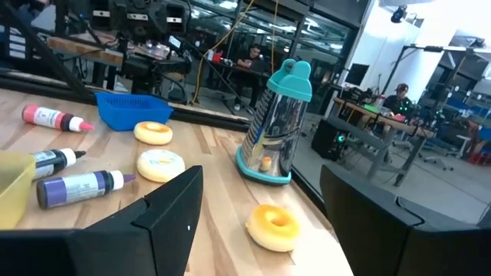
What's the depth to the basket at (x=126, y=110)?
Answer: Around 0.542 m
Is the breadth of the yellow doughnut at (x=273, y=225) smaller than 0.04 m? (yes/no)
Answer: No
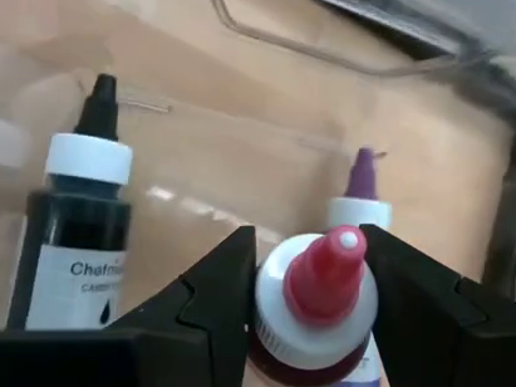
What's the depth to the white cap at (x=84, y=156)?
Answer: Around 0.139 m
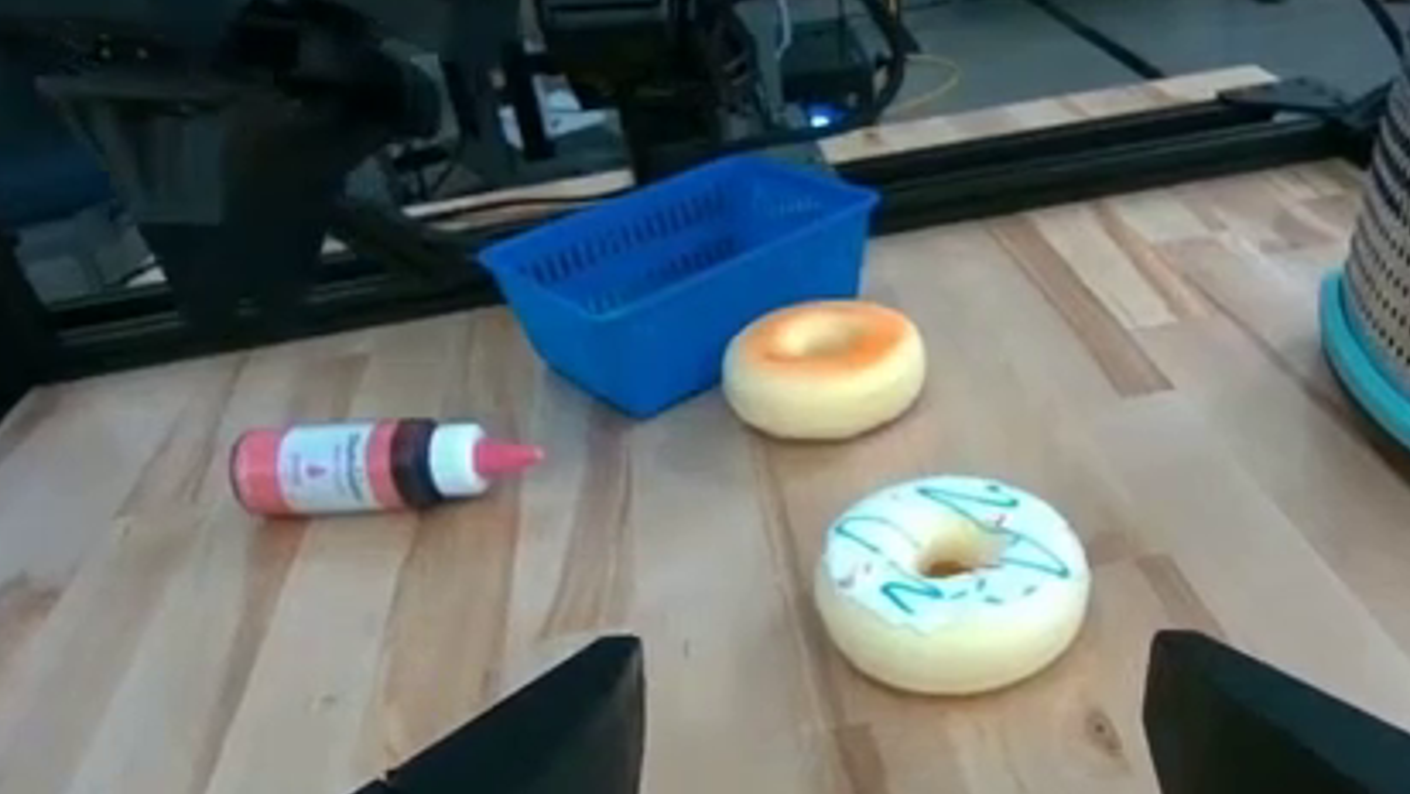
What's the depth to the white-iced donut at (x=953, y=562)?
Answer: Around 0.344 m
